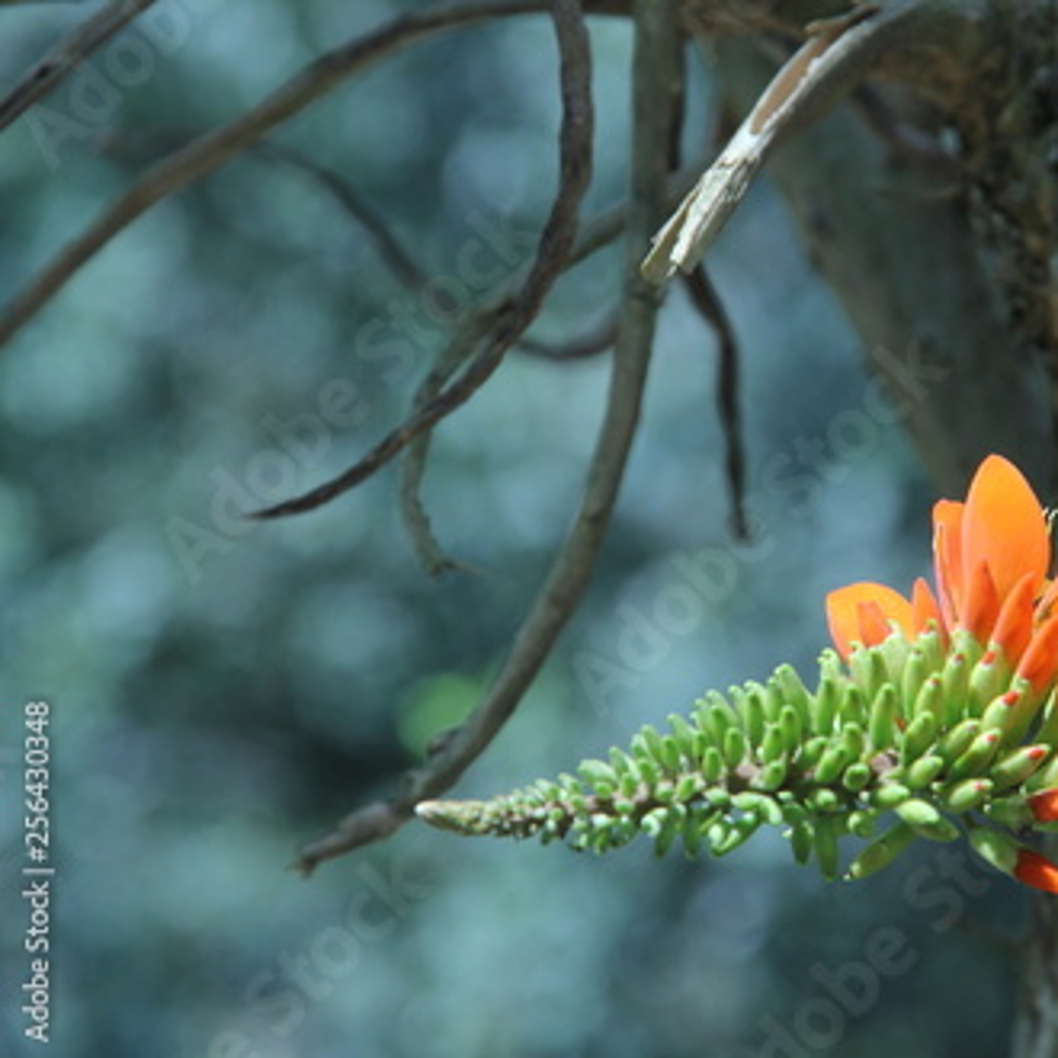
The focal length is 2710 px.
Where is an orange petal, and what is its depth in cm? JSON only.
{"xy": [1005, 527], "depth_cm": 59.0}
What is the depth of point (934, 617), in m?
0.601
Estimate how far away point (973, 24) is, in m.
0.806
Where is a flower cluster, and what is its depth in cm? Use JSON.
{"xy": [963, 719], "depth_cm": 56.3}
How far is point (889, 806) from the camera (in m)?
0.546
